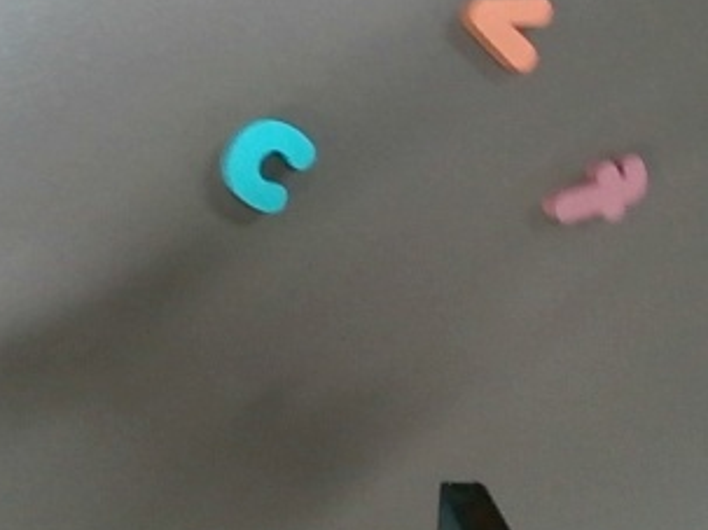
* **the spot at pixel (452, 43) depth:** 0.266 m.
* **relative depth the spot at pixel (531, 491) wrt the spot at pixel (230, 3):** 0.065 m.
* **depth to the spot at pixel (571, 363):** 0.300 m.
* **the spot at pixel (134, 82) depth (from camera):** 0.233 m.
